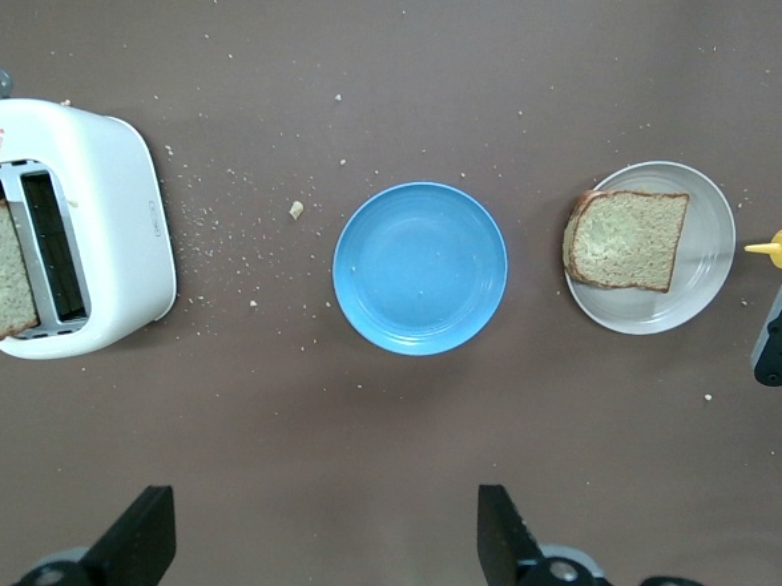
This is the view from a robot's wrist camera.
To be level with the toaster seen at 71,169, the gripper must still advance 27.1 cm.
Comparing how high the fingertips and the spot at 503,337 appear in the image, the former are lower.
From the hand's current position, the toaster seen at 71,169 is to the left.
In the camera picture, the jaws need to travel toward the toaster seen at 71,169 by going up.
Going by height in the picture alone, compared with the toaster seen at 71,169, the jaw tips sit lower.
